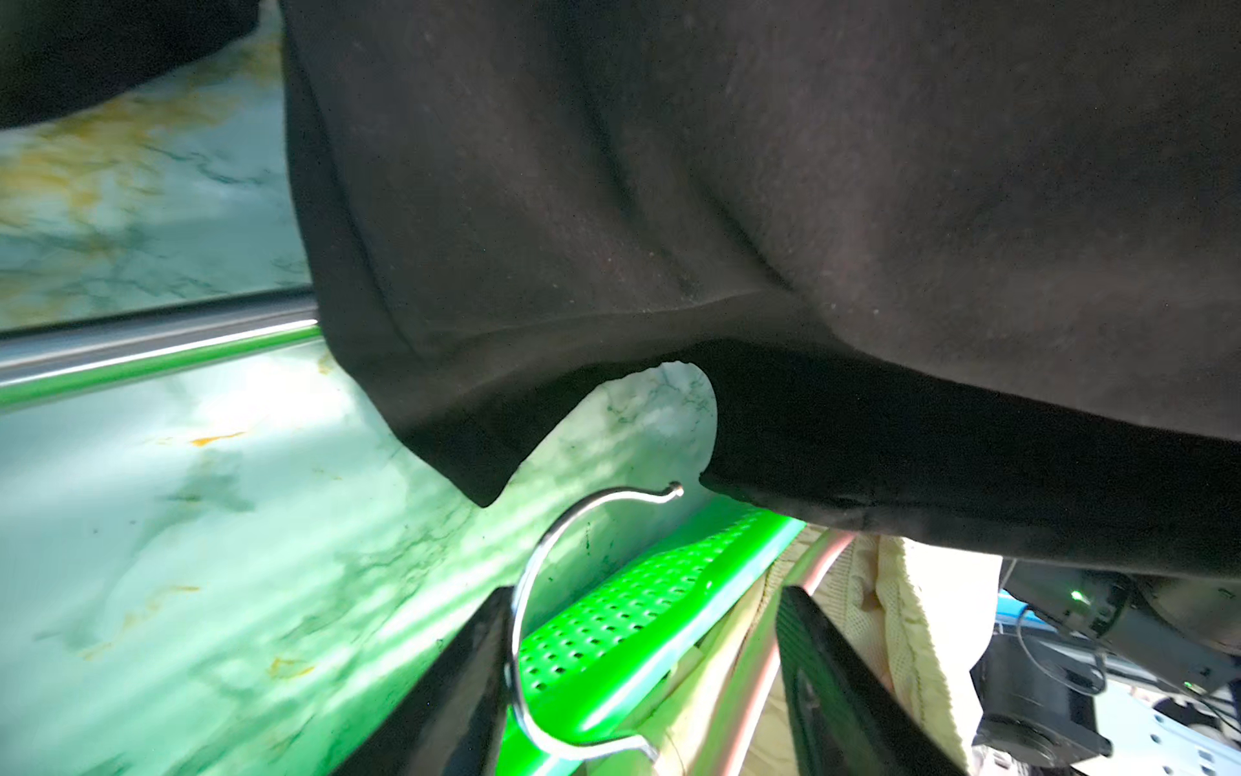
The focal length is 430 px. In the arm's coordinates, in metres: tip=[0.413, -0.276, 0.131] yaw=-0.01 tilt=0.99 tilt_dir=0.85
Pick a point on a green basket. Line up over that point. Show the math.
Green basket: at (596, 658)
Going straight down, the gripper lands at: (439, 546)
Error right in the image ~ 0.012 m
Error up in the image ~ -0.020 m
Image right, in the arm's axes = (cos(yaw), sin(yaw)) = (cos(-0.01), sin(-0.01)) = (1.000, -0.010)
Image up, in the arm's axes = (-sin(yaw), cos(yaw)) = (0.010, 1.000)
Move = error right * image right + error up * image up = 0.012 * (1.000, -0.010) + (-0.020) * (0.010, 1.000) = (0.012, -0.020) m
Target = tip + move = (0.413, -0.276) + (0.012, -0.020) = (0.425, -0.296) m
Length of the move = sqrt(0.012**2 + (-0.020)**2) = 0.023 m
Lined up to begin with (within 0.02 m)? 0.023 >= 0.02, so no
